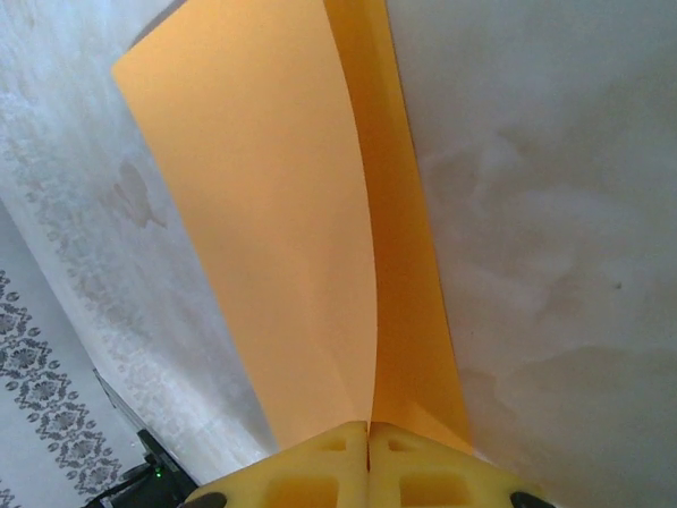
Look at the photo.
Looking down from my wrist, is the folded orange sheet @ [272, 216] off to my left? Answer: yes
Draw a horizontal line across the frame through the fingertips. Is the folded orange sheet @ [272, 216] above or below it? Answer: In the frame, the folded orange sheet @ [272, 216] is above the fingertips.
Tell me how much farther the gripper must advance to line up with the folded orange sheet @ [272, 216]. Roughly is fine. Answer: It's 36mm.
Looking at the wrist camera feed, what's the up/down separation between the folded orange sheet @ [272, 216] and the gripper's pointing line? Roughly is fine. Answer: 39mm up in the wrist view.
